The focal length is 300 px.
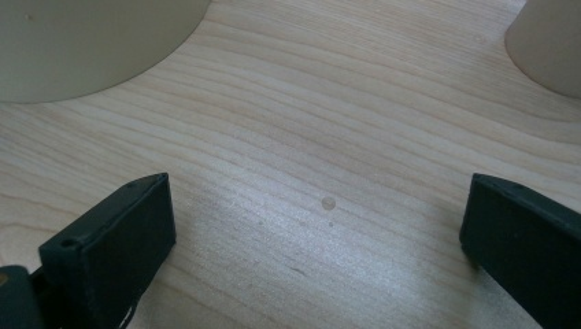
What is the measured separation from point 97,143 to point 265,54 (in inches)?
3.05

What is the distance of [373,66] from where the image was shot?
0.130 metres

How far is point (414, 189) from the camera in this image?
10.4 cm

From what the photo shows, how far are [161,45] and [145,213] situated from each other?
88mm

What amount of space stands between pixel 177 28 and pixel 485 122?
13.5 cm

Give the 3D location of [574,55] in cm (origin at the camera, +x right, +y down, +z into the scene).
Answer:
(10.5, -4.0, 10.9)

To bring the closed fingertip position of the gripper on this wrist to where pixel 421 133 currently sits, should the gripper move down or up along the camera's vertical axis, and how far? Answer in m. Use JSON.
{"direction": "up", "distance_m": 0.018}

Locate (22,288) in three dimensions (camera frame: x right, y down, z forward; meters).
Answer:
(-0.043, 0.020, 0.048)

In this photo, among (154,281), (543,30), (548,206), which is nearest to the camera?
(548,206)

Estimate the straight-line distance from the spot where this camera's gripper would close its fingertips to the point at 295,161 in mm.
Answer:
11

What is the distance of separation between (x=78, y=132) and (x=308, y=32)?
10.7 cm

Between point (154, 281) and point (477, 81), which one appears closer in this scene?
point (154, 281)

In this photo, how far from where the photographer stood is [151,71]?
129 mm

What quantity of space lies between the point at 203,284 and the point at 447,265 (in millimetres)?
76

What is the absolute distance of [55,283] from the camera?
2.07 inches

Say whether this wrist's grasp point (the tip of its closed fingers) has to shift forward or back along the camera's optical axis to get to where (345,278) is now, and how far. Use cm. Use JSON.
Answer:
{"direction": "back", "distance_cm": 2.1}

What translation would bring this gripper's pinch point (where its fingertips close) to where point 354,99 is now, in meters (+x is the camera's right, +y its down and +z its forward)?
(0.018, -0.033, 0.009)

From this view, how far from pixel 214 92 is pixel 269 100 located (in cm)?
2.3

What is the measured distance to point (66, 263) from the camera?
0.052 metres

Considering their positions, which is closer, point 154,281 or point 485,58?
point 154,281

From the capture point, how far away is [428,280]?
9.1cm

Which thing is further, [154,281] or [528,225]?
[154,281]

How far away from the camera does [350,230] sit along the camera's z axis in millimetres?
98

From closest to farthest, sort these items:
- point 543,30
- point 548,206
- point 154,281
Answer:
point 548,206 → point 154,281 → point 543,30

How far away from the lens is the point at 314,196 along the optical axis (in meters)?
0.103

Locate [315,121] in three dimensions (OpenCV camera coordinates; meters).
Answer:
(0.010, -0.017, 0.117)

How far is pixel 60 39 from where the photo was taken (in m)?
0.104
